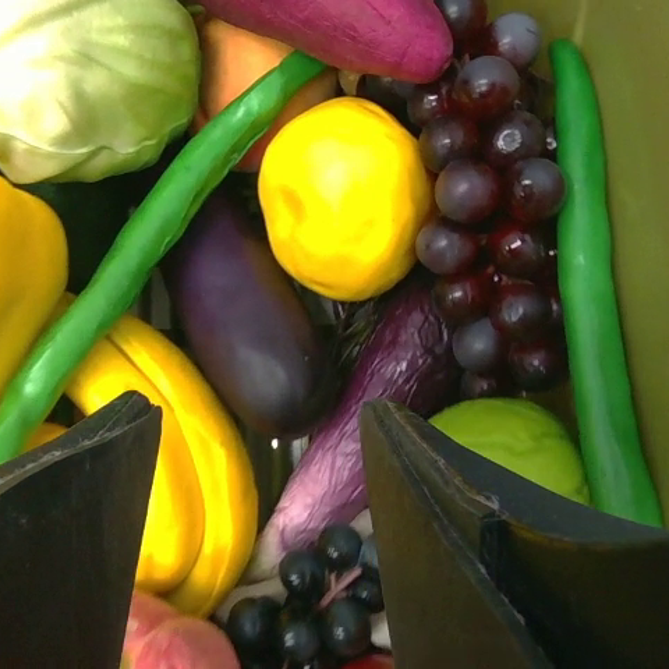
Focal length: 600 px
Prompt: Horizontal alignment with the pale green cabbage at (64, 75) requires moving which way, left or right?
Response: Left.

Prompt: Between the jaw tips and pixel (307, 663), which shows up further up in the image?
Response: The jaw tips.

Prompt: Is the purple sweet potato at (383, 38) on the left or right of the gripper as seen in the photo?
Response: Right.

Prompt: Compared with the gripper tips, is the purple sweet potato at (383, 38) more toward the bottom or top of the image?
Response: Top.

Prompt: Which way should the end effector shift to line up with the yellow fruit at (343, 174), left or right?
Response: Right.

